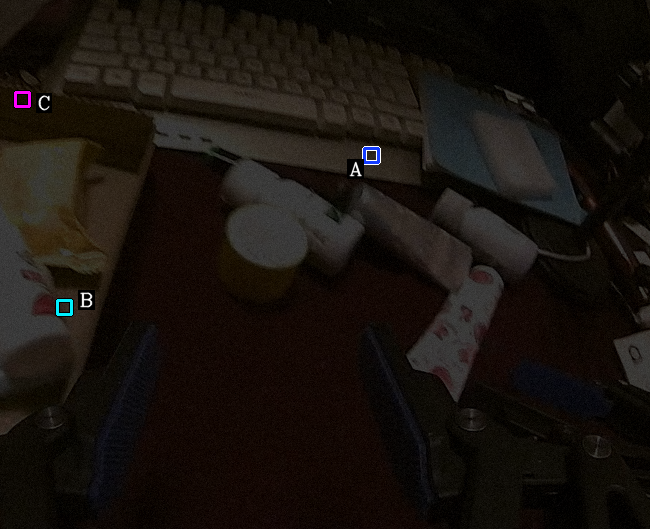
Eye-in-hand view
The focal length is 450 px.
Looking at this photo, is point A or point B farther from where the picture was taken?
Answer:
Of point A and point B, the more distant from the viewpoint is point A.
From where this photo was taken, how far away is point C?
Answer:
The distance from the camera to point C is 21 cm.
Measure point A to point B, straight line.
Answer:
Going straight from point A to point B covers 24 cm.
